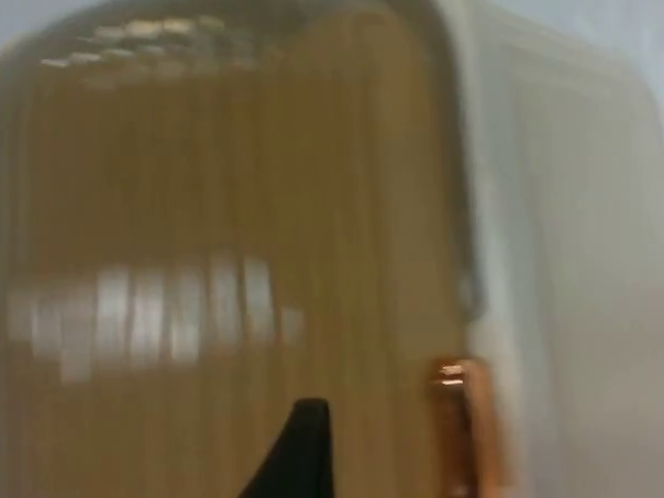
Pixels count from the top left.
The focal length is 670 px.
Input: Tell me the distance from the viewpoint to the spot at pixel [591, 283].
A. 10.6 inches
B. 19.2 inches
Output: A
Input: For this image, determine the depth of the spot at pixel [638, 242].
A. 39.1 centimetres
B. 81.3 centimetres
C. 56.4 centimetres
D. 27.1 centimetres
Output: D
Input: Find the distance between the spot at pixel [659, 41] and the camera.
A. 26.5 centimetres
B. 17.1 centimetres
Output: A
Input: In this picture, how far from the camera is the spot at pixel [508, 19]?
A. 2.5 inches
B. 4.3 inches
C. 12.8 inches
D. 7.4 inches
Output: C
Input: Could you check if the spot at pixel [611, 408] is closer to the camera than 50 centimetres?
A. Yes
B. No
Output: A
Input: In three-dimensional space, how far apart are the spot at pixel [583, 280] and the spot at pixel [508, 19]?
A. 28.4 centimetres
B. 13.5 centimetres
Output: B
